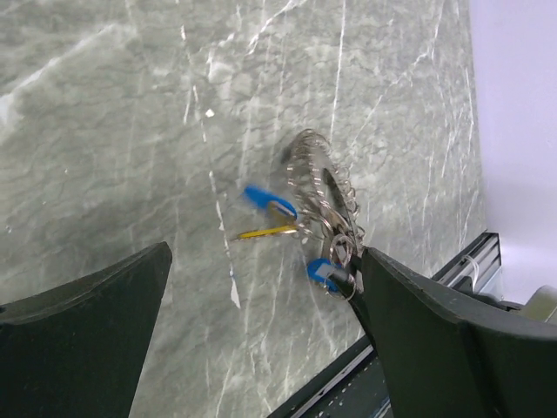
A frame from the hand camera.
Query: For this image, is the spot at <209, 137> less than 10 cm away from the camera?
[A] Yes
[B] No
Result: B
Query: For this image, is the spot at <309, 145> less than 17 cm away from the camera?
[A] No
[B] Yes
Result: A
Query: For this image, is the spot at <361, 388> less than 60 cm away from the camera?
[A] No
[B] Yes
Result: B
